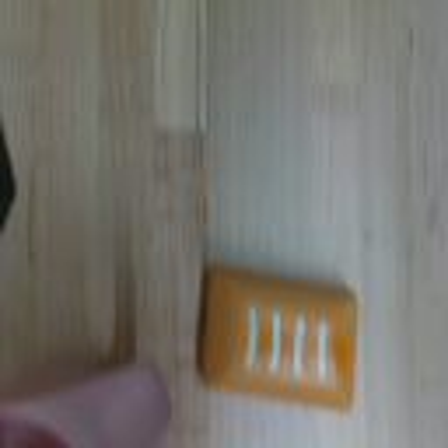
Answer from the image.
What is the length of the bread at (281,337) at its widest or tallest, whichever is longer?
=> 90 mm.
